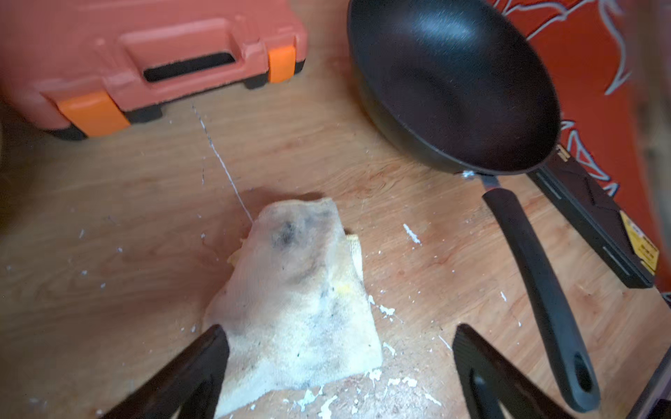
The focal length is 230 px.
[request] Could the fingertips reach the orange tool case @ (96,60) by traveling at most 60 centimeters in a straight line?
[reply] yes
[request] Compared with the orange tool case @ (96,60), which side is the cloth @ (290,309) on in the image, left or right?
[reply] right
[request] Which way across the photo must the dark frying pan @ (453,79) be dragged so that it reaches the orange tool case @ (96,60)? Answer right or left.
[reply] left
